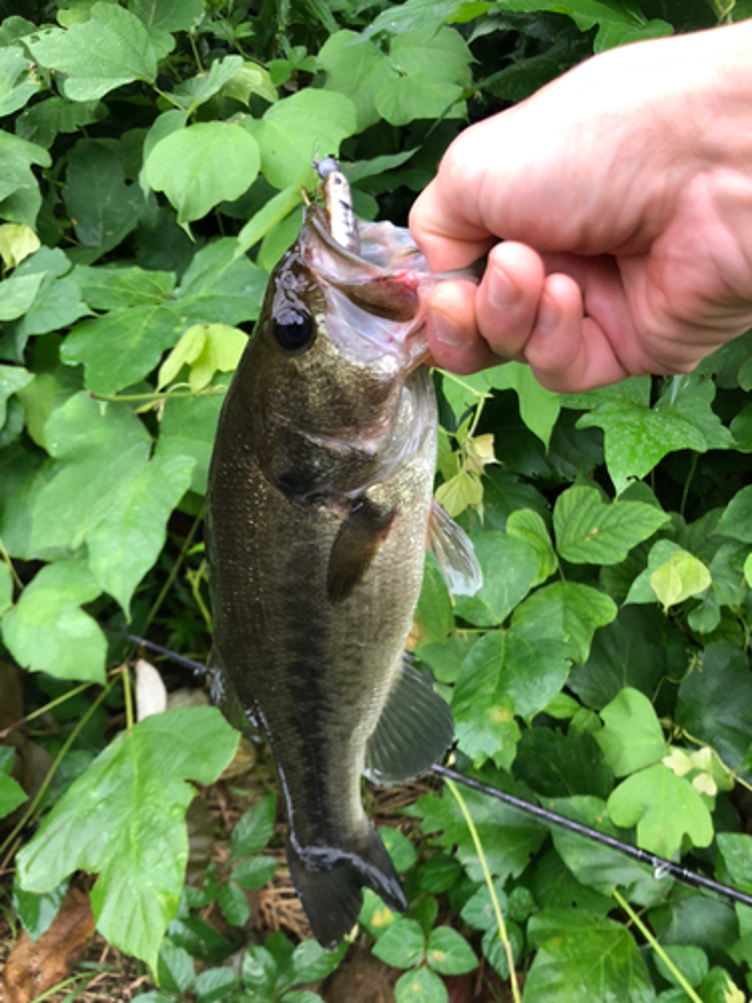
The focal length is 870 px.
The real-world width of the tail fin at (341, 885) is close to 0.035 m.
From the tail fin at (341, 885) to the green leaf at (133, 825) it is 0.078 m.
